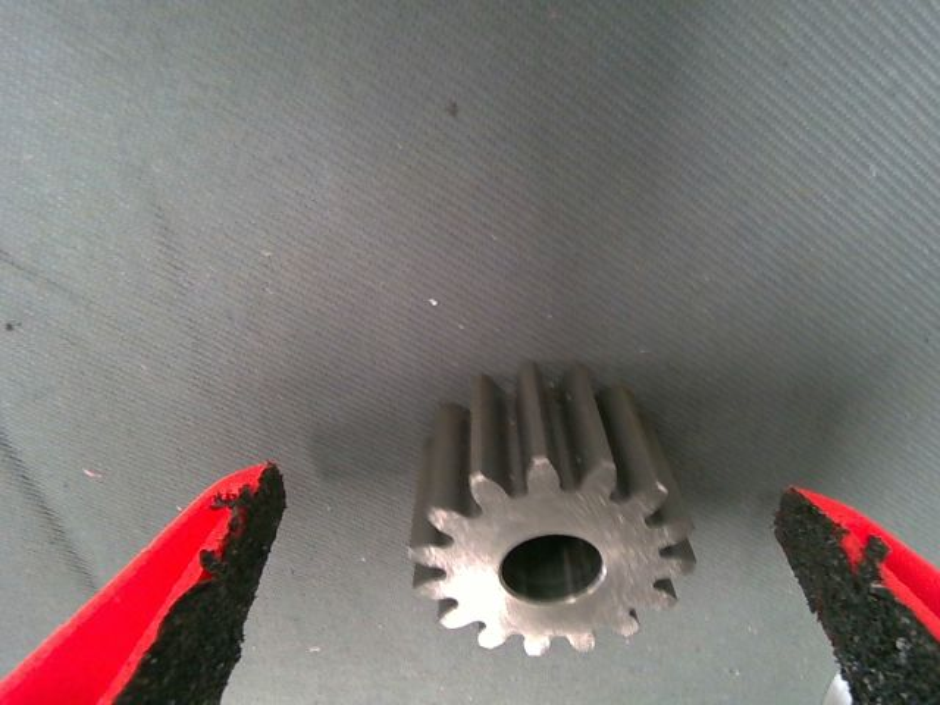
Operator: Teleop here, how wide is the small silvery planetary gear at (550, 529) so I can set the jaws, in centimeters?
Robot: I'd say 3.9 centimeters.
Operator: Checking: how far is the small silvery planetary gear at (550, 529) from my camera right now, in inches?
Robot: Estimated at 3.1 inches.
